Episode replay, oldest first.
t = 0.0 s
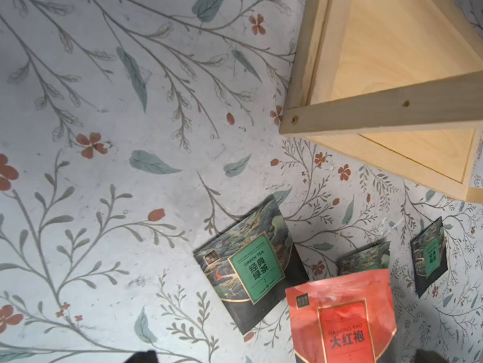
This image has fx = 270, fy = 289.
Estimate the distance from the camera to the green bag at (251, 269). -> 0.229 m
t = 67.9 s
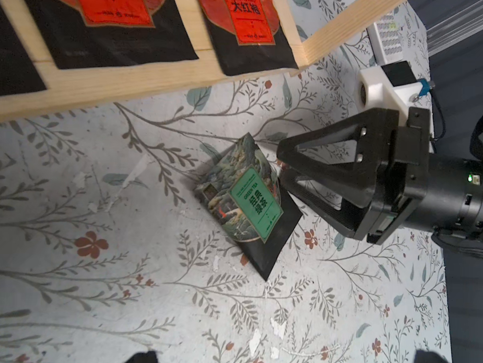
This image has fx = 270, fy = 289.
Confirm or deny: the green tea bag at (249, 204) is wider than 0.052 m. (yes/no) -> yes
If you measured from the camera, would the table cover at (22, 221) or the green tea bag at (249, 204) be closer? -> the table cover
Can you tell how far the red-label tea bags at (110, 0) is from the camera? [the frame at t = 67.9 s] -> 0.143 m
